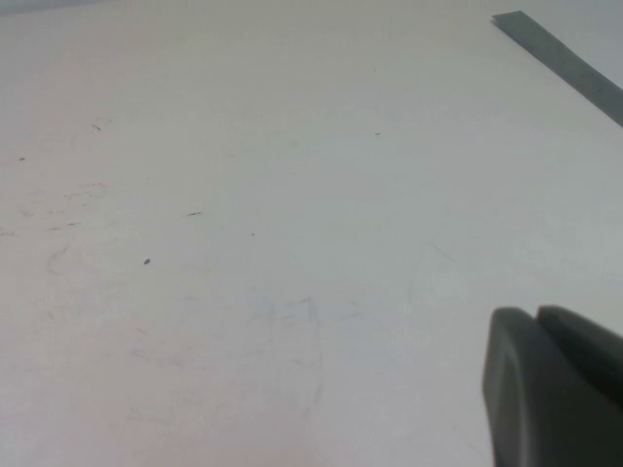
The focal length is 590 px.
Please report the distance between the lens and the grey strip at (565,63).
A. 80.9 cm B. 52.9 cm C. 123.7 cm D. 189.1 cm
B.

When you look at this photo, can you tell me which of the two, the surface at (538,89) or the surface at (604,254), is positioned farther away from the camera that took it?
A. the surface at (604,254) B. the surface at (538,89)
B.

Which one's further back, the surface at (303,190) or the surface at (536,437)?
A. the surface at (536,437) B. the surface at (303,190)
B.

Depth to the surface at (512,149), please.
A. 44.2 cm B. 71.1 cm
A.

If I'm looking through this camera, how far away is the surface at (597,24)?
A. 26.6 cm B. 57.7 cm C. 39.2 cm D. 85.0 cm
B.

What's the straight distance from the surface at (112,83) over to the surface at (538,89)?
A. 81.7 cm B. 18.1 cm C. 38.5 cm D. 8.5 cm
C.

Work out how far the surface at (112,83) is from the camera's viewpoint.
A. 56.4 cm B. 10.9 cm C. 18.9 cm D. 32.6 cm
A.

